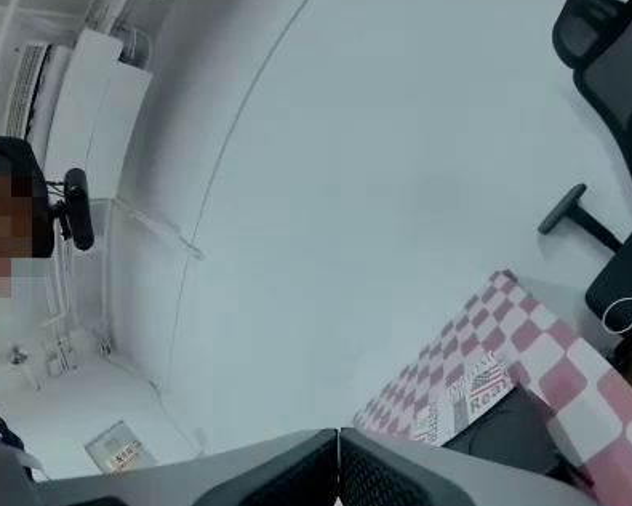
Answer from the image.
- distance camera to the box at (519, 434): 6.4 in.
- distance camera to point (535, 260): 27.2 in.
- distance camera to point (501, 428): 7.6 in.
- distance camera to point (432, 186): 33.2 in.
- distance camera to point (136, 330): 75.0 in.
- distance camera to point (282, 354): 48.1 in.
